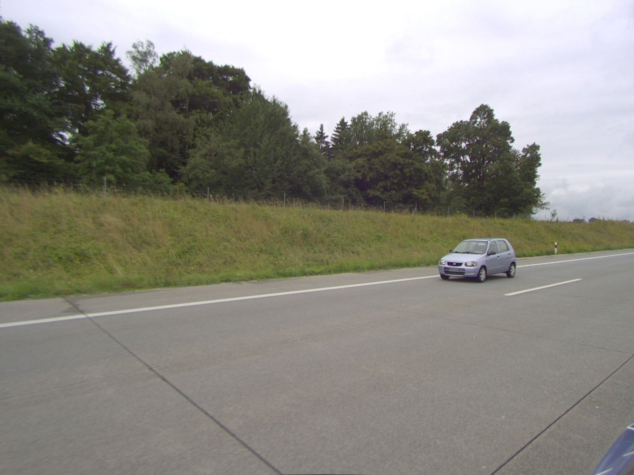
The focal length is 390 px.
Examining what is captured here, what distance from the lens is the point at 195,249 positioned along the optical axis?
17.1 m

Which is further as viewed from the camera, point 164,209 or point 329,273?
point 164,209

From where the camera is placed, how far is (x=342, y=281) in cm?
1265

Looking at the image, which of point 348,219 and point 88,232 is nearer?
point 88,232

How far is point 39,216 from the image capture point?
15.0 m

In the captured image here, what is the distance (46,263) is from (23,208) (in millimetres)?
3188

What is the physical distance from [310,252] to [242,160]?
13207 mm

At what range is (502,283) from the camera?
12208 mm

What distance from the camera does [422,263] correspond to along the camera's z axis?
20.7 meters

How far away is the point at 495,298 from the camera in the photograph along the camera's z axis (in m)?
9.28

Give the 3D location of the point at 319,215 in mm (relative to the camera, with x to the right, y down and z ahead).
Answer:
(182, -1304, 24848)

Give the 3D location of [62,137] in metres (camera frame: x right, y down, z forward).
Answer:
(-21.68, -8.21, 33.91)

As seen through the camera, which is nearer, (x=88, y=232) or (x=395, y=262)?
(x=88, y=232)

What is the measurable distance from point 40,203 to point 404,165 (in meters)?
33.3

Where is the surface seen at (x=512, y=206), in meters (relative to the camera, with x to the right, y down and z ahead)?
(30.00, -4.60, 59.66)

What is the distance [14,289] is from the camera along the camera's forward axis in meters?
10.0

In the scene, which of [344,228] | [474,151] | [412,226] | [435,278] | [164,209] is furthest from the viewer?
[474,151]

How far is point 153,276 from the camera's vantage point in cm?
1243

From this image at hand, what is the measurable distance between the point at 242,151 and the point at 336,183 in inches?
424

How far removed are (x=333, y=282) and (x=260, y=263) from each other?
6043mm

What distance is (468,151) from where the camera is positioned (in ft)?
212

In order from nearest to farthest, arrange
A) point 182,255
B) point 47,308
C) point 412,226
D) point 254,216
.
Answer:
point 47,308 < point 182,255 < point 254,216 < point 412,226

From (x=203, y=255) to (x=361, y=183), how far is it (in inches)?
1096
